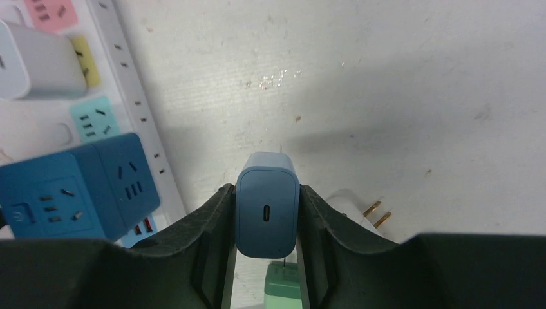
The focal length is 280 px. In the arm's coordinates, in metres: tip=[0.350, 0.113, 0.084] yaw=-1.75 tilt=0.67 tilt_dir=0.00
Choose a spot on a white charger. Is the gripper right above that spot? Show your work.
White charger: at (40, 70)
Where the gripper would land: (265, 188)
Error right in the image ≈ -0.139 m
Error up in the image ≈ 0.063 m
Image right, in the arm's axes = (cos(yaw), sin(yaw)) = (cos(-1.75), sin(-1.75)) = (-0.178, -0.984)
Image up, in the arm's axes = (-sin(yaw), cos(yaw)) = (0.984, -0.178)
Move = error right × image right + error up × image up = -0.139 × (-0.178, -0.984) + 0.063 × (0.984, -0.178) = (0.087, 0.126) m
Goal = tip + move = (0.350, 0.113) + (0.087, 0.126) = (0.437, 0.239) m
Distance to move = √(0.087² + 0.126²) = 0.153 m
Lined up (within 0.02 m)? 0.153 ≥ 0.02, so no
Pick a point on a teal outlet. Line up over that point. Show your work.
Teal outlet: at (91, 112)
Where the gripper would land: (265, 188)
Error right in the image ≈ -0.135 m
Error up in the image ≈ 0.035 m
Image right, in the arm's axes = (cos(yaw), sin(yaw)) = (cos(-1.75), sin(-1.75)) = (-0.178, -0.984)
Image up, in the arm's axes = (-sin(yaw), cos(yaw)) = (0.984, -0.178)
Move = error right × image right + error up × image up = -0.135 × (-0.178, -0.984) + 0.035 × (0.984, -0.178) = (0.058, 0.127) m
Goal = tip + move = (0.350, 0.113) + (0.058, 0.127) = (0.408, 0.240) m
Distance to move = √(0.058² + 0.127²) = 0.140 m
Lined up before the move (within 0.02 m)? 0.140 ≥ 0.02, so no
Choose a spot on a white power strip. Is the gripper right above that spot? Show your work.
White power strip: at (61, 15)
Where the gripper would land: (265, 188)
Error right in the image ≈ -0.151 m
Error up in the image ≈ 0.102 m
Image right, in the arm's axes = (cos(yaw), sin(yaw)) = (cos(-1.75), sin(-1.75)) = (-0.178, -0.984)
Image up, in the arm's axes = (-sin(yaw), cos(yaw)) = (0.984, -0.178)
Move = error right × image right + error up × image up = -0.151 × (-0.178, -0.984) + 0.102 × (0.984, -0.178) = (0.127, 0.130) m
Goal = tip + move = (0.350, 0.113) + (0.127, 0.130) = (0.477, 0.243) m
Distance to move = √(0.127² + 0.130²) = 0.182 m
Lined up (within 0.02 m)? 0.182 ≥ 0.02, so no
